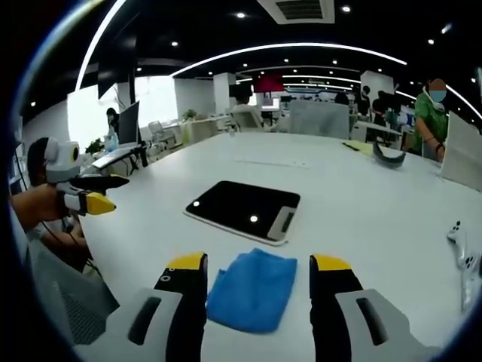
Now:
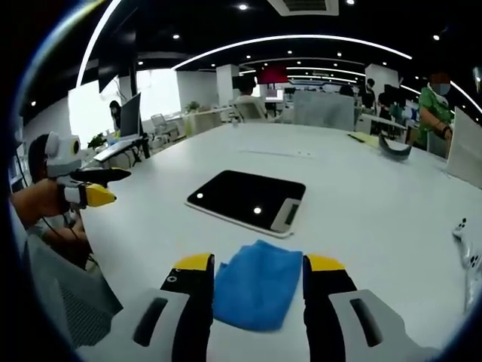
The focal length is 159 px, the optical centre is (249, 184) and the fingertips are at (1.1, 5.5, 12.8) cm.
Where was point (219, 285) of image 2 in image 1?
[218, 290]
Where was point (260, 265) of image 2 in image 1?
[257, 271]
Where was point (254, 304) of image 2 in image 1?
[251, 308]
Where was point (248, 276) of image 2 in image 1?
[245, 282]
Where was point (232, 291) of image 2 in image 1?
[229, 296]
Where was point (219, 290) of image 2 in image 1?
[217, 295]
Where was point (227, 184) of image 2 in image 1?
[224, 194]
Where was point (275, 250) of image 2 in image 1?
[270, 257]
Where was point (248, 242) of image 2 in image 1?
[245, 250]
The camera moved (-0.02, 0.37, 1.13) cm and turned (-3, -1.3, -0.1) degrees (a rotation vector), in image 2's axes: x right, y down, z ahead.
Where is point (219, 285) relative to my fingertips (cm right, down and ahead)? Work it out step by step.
Same point in image 1: (218, 290)
Lens distortion: too large to triangulate
Estimated depth ≈ 16.3 cm
Right of the camera ≈ -3.7 cm
Down from the camera ≈ 12.2 cm
Offset = (right, down, depth) - fingertips = (-3.7, 12.2, 16.3) - (1.1, 5.5, 12.8) = (-4.8, 6.7, 3.5) cm
If I closed now, would that point be between the fingertips? no
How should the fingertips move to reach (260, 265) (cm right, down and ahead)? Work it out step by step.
Same point in image 1: (257, 271)
Lens distortion: too large to triangulate
Estimated depth ≈ 18.2 cm
Right of the camera ≈ 1.4 cm
Down from the camera ≈ 10.1 cm
Offset = (right, down, depth) - fingertips = (1.4, 10.1, 18.2) - (1.1, 5.5, 12.8) = (0.3, 4.6, 5.4) cm
If I closed now, would that point be between the fingertips? no
